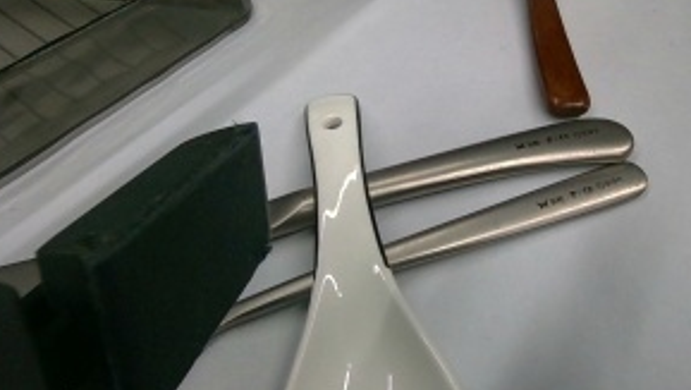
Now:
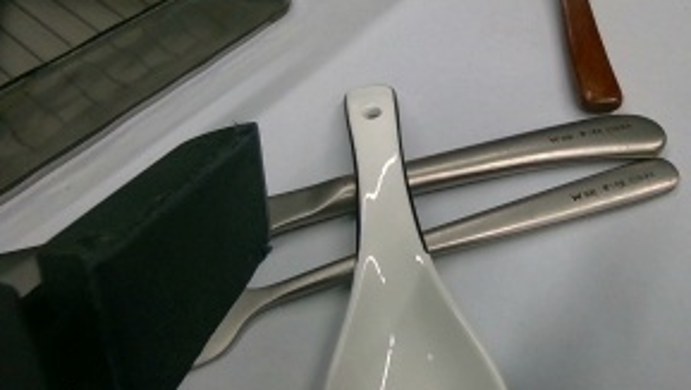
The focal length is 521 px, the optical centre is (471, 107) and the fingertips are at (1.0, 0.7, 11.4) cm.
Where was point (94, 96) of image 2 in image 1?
[41, 112]
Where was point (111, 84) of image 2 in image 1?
[60, 99]
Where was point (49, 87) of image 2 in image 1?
out of view
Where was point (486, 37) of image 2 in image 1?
[453, 41]
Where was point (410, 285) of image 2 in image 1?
[369, 302]
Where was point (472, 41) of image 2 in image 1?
[438, 47]
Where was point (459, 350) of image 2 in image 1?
[420, 368]
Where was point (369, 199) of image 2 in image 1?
[327, 215]
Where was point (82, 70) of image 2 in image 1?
[27, 84]
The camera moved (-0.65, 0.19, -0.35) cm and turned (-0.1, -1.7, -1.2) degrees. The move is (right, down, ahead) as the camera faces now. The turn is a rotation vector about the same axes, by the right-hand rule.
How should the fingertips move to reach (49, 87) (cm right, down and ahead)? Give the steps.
In image 1: out of view, so can't triangulate
Depth by eye ~ 14.7 cm
Right of the camera ~ -12.1 cm
Down from the camera ~ -0.6 cm
From the fingertips = (right, down, depth) - fingertips = (-12.1, -0.6, 14.7) - (1.0, 0.7, 11.4) = (-13.1, -1.3, 3.3) cm
If I closed now, would that point be between the fingertips? no
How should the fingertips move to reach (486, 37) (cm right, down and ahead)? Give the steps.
In image 1: (453, 41)
Lens distortion: small
With the camera's turn undone = (453, 41) rotated by (0.1, 1.7, 1.2) degrees = (470, 40)
Shift in x = 470 - 486 = -16 px
Pixels from centre = 470 - 471 = -1 px
Depth = (focal length * move right - pixels from centre * move ahead) / shift = (521 * (-0.65) - (-1) * (-0.35)) / (-16) = (-338.65 - 0.35) / (-16) = -339 / (-16) = 21.2 cm
Right of the camera = (x - centre x) * depth / focal length = (486 - 471) * 21.2 / 521 = 0.6 cm
Down from the camera = (y - centre y) * depth / focal length = (37 - 107) * 21.2 / 521 = -2.8 cm
From the fingertips = (right, down, depth) - fingertips = (0.6, -2.8, 21.2) - (1.0, 0.7, 11.4) = (-0.4, -3.5, 9.8) cm
If I closed now, would that point be between the fingertips? no
